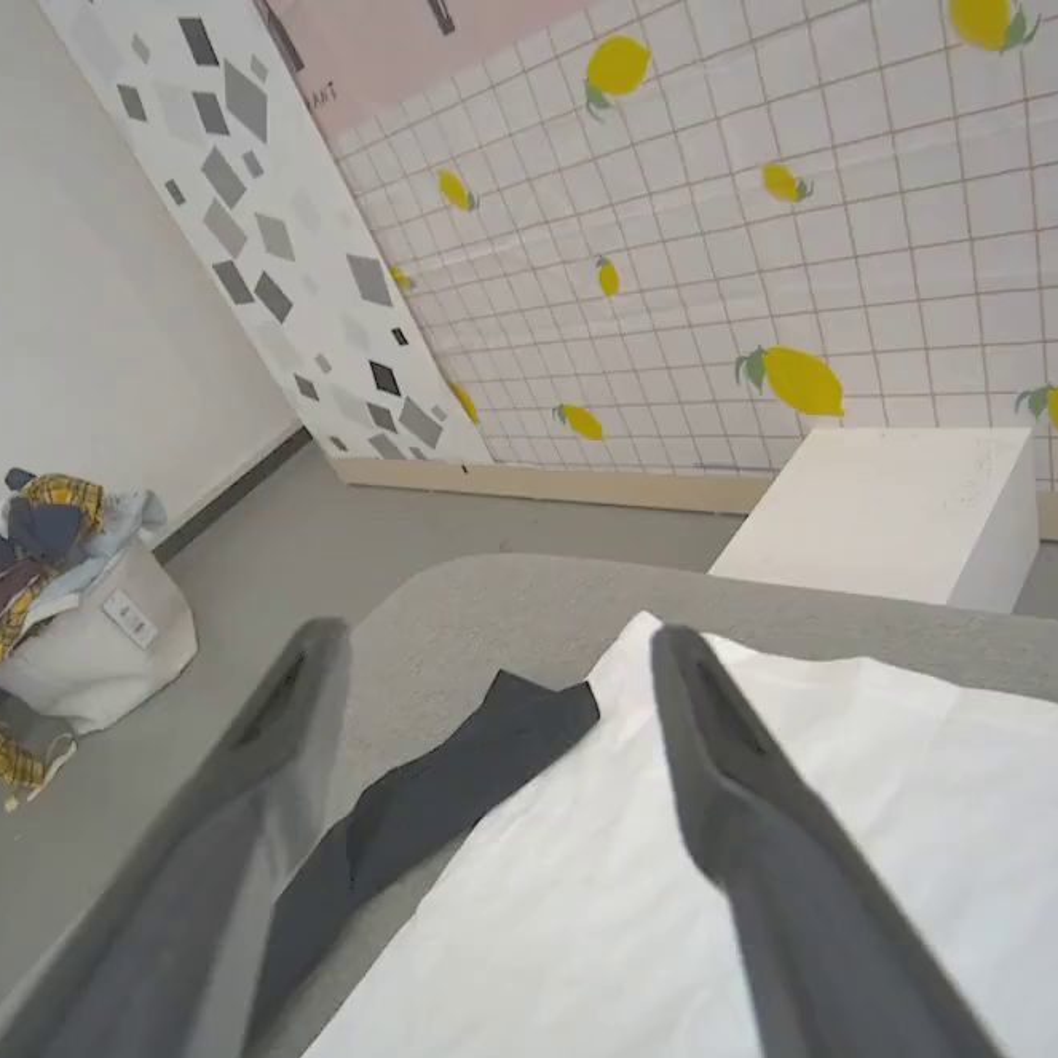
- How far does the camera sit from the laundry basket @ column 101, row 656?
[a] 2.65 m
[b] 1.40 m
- b
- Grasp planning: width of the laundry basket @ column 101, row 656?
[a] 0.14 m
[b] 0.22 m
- b
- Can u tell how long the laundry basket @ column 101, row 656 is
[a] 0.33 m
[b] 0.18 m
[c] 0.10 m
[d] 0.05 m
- a
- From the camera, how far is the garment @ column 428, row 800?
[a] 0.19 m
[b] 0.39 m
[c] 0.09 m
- b
